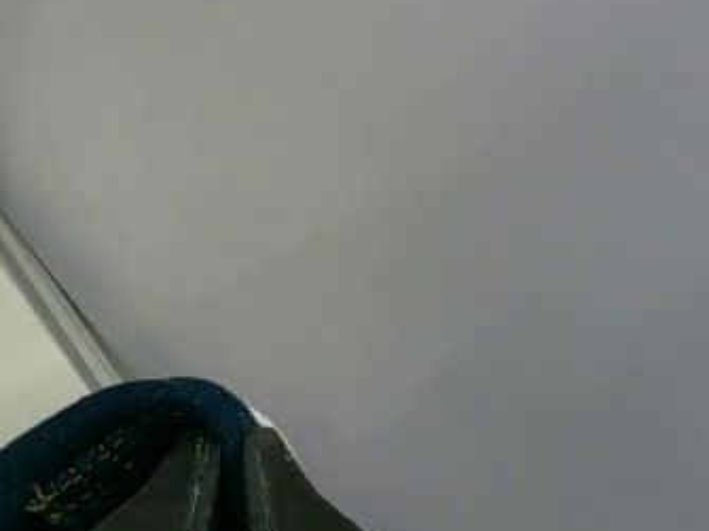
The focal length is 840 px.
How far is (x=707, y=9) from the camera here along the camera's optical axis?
0.296 metres

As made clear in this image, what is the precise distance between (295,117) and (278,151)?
0.082ft

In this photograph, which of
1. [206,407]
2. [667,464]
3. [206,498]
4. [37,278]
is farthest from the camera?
[37,278]

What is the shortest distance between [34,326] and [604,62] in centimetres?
44.8

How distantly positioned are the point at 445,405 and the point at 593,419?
82mm

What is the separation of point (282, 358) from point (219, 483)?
40.1cm

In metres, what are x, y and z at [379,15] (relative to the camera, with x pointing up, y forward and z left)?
(0.109, 0.380, -0.010)

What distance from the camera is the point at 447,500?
1.519 ft

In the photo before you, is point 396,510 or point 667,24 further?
point 396,510

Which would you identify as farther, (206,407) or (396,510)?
(396,510)

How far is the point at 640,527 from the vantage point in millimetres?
385

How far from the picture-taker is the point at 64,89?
1.852ft

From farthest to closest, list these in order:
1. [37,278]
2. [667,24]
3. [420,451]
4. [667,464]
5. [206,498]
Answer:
[37,278] > [420,451] > [667,464] > [667,24] > [206,498]

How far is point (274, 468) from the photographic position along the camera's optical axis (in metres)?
0.116

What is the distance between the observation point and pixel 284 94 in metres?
0.434

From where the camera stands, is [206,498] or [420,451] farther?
[420,451]

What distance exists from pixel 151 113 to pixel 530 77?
257mm

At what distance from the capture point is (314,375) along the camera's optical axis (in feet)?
1.645

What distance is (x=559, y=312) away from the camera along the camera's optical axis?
1.230ft

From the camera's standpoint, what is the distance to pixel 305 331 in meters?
0.493

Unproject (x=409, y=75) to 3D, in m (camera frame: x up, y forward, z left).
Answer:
(0.084, 0.382, -0.023)

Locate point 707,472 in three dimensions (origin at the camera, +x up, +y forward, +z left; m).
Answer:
(-0.085, 0.354, -0.142)

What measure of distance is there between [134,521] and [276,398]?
0.447 metres
